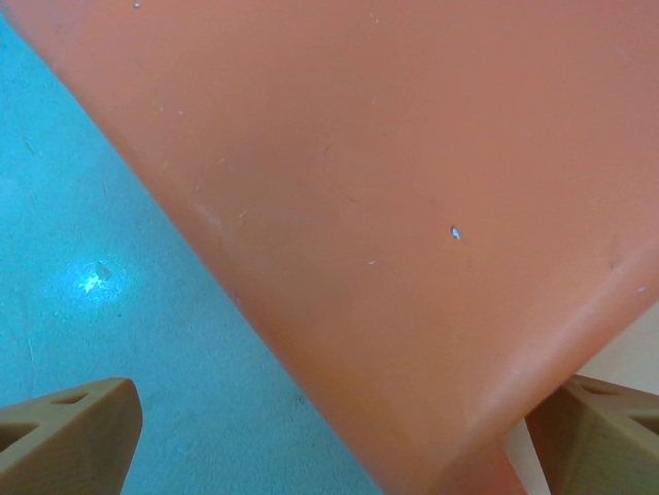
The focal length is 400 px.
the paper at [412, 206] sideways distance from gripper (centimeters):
1.8 to the right
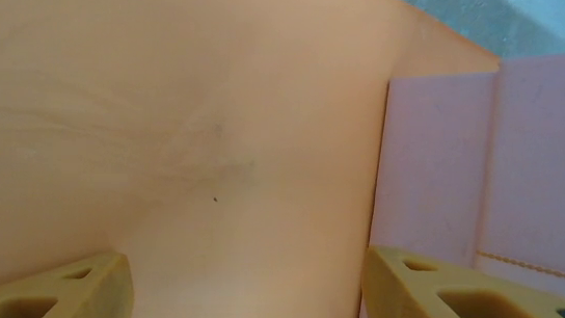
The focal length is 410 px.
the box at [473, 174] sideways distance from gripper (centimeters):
6.3 to the right
